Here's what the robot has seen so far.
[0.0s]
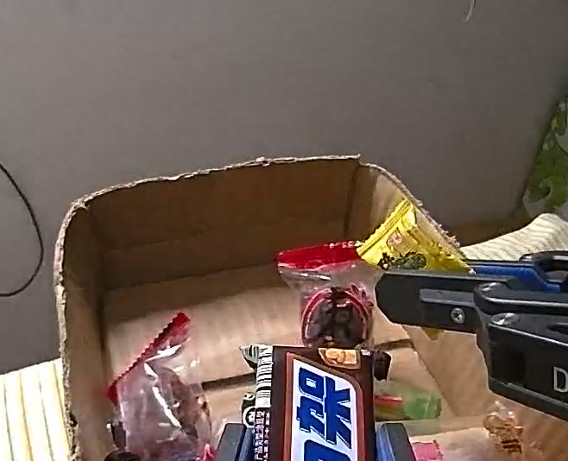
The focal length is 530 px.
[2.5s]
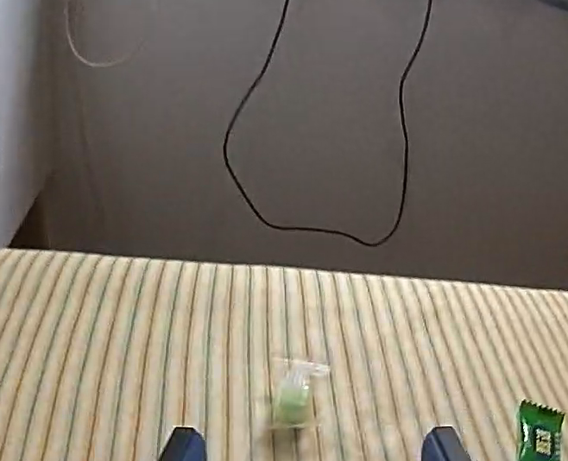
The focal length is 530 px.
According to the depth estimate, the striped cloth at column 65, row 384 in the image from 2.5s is 20.8 centimetres from the camera.
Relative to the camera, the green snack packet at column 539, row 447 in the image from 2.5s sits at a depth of 20.8 centimetres.
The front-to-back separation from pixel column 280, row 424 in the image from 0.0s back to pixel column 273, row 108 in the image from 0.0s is 47.3 centimetres.
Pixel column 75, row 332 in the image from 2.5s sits 23.2 centimetres from the camera.
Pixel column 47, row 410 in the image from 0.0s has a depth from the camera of 22.4 centimetres.
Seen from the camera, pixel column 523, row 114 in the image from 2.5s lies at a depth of 57.3 centimetres.
